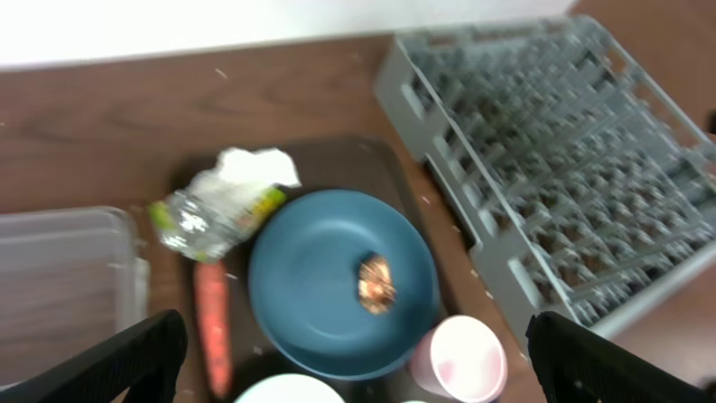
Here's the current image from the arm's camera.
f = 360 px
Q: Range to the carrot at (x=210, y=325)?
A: 35cm
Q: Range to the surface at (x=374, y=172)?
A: 52cm
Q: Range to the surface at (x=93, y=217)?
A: 30cm
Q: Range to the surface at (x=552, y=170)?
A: 60cm
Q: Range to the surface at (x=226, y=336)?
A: 36cm
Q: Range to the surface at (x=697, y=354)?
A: 52cm
